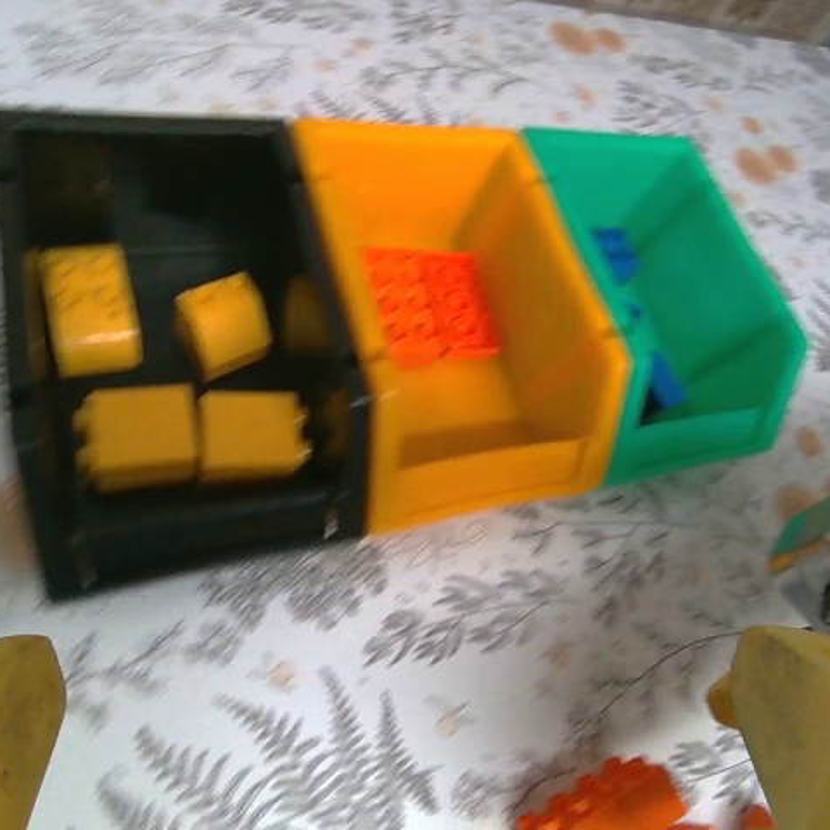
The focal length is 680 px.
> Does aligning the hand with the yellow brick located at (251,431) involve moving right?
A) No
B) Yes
A) No
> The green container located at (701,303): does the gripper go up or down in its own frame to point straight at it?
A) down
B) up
A) down
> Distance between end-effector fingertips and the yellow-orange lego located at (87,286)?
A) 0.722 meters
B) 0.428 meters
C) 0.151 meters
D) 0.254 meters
D) 0.254 meters
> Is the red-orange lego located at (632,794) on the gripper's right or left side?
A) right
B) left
A) right
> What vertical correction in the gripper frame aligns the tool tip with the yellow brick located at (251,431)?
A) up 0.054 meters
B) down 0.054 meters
B) down 0.054 meters
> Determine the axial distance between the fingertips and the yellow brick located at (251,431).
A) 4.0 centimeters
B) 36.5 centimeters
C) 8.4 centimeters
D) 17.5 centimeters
D) 17.5 centimeters
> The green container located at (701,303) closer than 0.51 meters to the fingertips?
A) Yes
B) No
A) Yes
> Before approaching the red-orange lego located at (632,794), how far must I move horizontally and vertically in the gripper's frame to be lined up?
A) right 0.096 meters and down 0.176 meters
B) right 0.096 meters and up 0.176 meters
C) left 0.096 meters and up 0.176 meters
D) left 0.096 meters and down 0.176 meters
A) right 0.096 meters and down 0.176 meters
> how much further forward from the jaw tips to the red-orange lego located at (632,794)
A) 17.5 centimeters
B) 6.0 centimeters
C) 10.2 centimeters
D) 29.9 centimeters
C) 10.2 centimeters
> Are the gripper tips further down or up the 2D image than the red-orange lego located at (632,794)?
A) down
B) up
B) up
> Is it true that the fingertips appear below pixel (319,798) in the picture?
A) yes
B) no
B) no
